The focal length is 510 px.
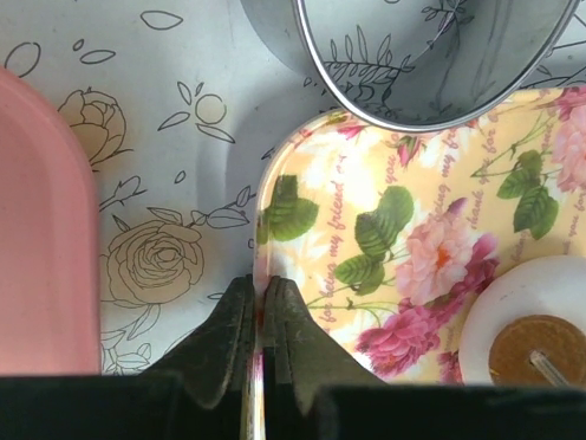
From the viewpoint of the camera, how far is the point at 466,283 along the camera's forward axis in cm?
18.3

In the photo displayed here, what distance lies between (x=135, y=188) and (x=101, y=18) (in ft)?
0.13

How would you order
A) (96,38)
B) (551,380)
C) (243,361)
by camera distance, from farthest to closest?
1. (551,380)
2. (96,38)
3. (243,361)

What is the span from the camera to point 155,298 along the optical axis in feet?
0.46

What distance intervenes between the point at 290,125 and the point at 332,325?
0.07 m

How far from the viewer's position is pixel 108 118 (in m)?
0.12

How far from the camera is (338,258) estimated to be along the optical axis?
0.16 metres

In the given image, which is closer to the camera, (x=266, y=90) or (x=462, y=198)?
(x=266, y=90)

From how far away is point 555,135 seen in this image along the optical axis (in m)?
0.17

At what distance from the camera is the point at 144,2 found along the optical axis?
10.9cm

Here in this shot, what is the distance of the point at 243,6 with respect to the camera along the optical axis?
4.60 inches

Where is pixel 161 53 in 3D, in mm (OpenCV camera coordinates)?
(-30, -38, 115)

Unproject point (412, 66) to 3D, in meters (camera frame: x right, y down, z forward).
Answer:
(0.033, -0.042, 0.142)

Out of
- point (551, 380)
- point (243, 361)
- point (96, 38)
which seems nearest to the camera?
point (243, 361)

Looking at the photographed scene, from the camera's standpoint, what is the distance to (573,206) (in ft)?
0.62

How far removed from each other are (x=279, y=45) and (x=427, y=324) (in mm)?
116

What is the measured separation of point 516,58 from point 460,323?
0.356 ft

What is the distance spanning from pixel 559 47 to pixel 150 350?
15.5 centimetres

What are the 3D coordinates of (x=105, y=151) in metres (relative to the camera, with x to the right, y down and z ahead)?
(-0.045, -0.016, 0.119)

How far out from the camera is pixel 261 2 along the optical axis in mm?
106

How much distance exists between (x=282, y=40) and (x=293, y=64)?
0.01 metres

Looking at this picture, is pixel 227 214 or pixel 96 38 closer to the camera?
pixel 96 38
